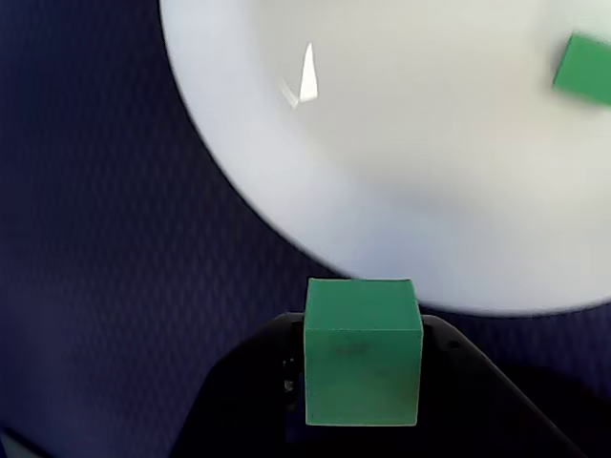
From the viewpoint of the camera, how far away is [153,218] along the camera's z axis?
0.219 meters

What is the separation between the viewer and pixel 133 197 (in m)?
0.218

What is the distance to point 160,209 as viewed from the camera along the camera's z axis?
0.711 ft

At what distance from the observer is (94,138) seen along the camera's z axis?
0.707 feet

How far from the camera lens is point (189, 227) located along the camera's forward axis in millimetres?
216

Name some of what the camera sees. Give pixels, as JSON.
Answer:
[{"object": "white plate", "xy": [430, 142]}]
